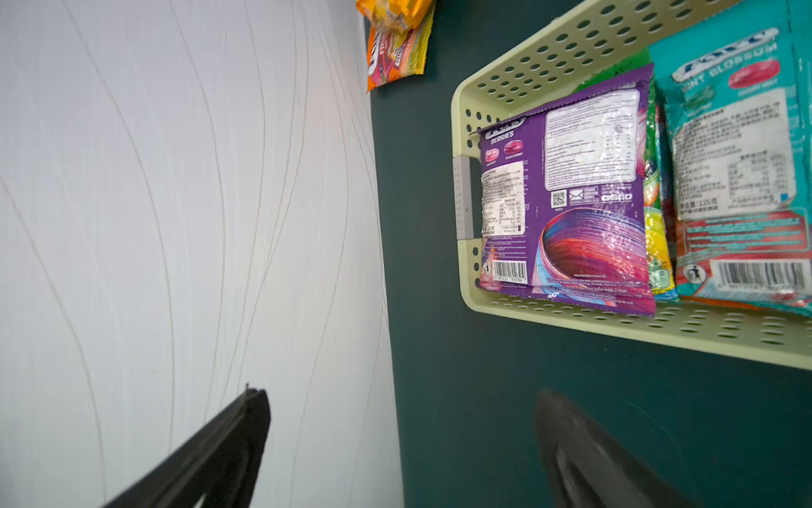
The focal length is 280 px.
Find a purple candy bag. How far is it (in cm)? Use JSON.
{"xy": [562, 155], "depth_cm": 22.0}
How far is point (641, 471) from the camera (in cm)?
6.1
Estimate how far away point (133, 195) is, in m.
0.358
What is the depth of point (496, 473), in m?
0.356
